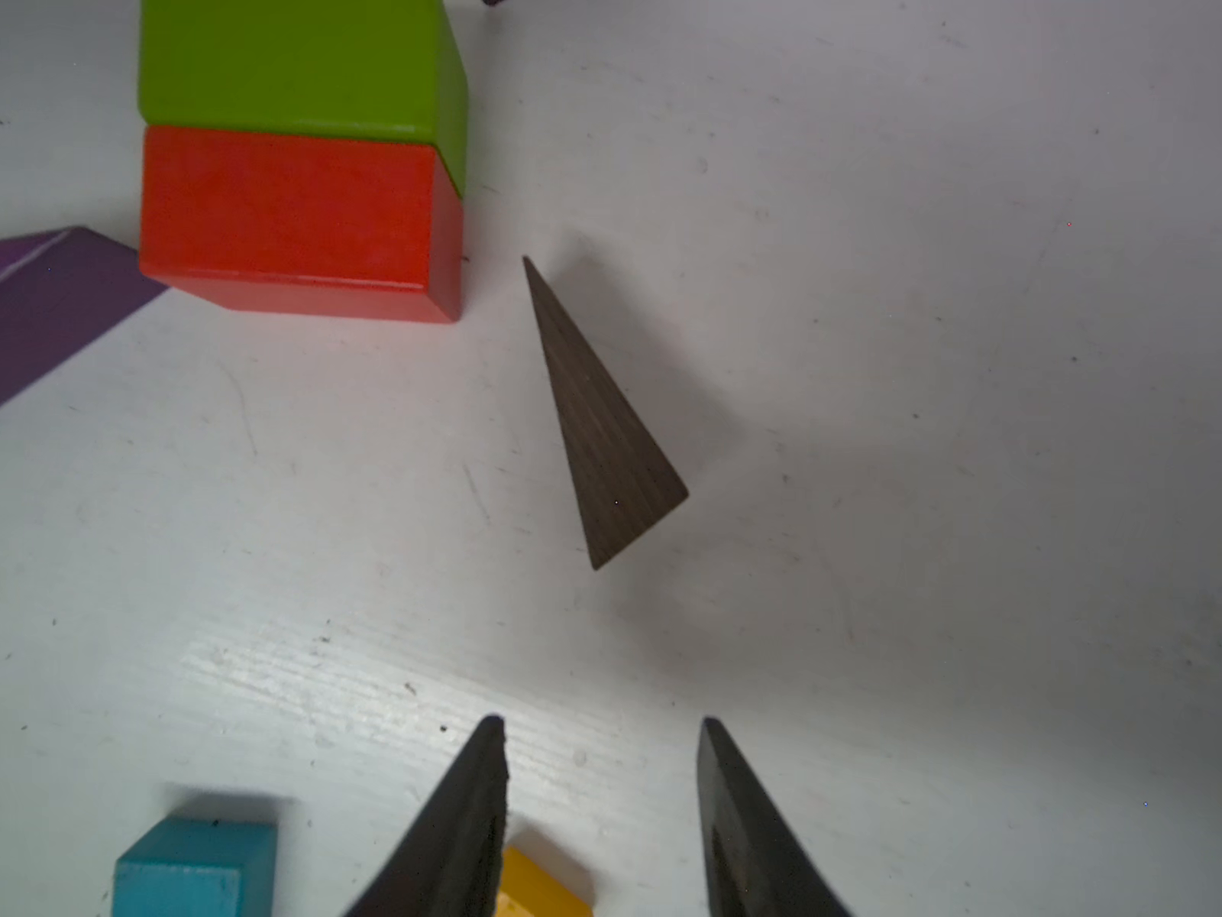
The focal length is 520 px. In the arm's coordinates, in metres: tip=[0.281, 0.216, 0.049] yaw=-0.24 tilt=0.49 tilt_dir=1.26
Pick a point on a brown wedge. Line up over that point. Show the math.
Brown wedge: at (602, 429)
Where the gripper would land: (585, 661)
Gap right in the picture ≈ 0.002 m
Gap up in the picture ≈ 0.057 m
Picture right, in the arm's axes = (cos(yaw), sin(yaw)) = (cos(-0.24), sin(-0.24)) = (0.971, -0.238)
Picture up, in the arm's axes = (-sin(yaw), cos(yaw)) = (0.238, 0.971)
Move = gap right × picture right + gap up × picture up = 0.002 × (0.971, -0.238) + 0.057 × (0.238, 0.971) = (0.016, 0.055) m
New position = tip + move = (0.281, 0.216) + (0.016, 0.055) = (0.297, 0.271) m
Length of the move = √(0.016² + 0.055²) = 0.057 m
Lined up before the move (within 0.02 m)? 0.057 ≥ 0.02, so no
